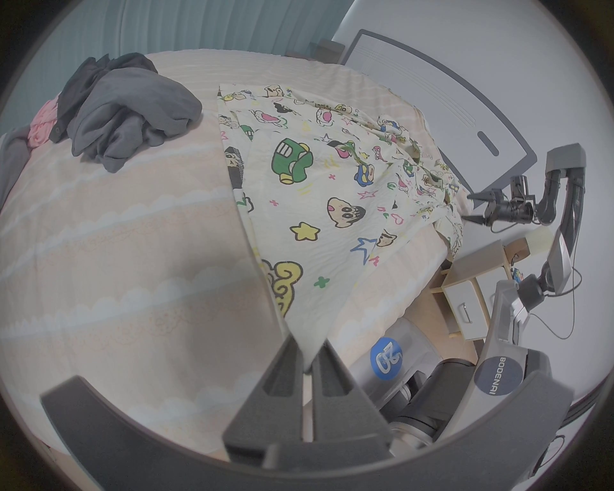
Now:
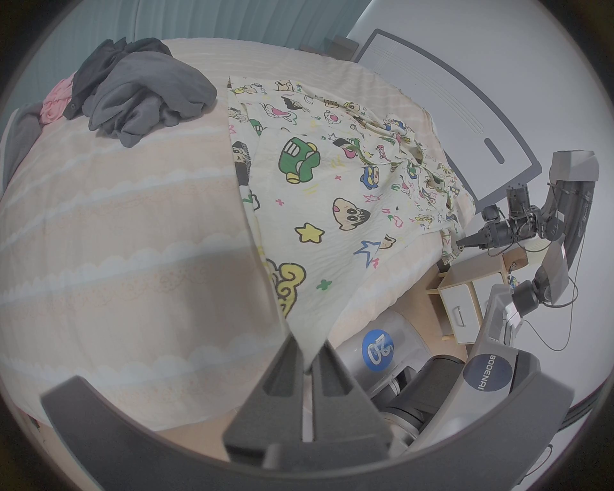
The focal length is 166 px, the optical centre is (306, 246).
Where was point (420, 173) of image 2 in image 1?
[417, 171]
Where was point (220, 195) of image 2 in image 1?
[211, 222]
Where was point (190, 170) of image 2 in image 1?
[177, 195]
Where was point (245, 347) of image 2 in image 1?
[252, 384]
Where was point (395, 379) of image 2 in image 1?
[406, 385]
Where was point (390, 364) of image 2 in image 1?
[400, 371]
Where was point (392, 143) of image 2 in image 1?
[389, 144]
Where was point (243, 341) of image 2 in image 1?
[249, 379]
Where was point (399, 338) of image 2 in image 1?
[406, 342]
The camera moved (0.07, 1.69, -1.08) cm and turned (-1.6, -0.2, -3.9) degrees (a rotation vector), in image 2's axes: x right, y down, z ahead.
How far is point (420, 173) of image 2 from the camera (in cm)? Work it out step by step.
Match in image 1: (417, 171)
Lens distortion: too large to triangulate
Depth by eye ~ 32.3 cm
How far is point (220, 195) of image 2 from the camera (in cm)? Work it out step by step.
Match in image 1: (211, 222)
Lens distortion: too large to triangulate
Depth by eye ~ 13.4 cm
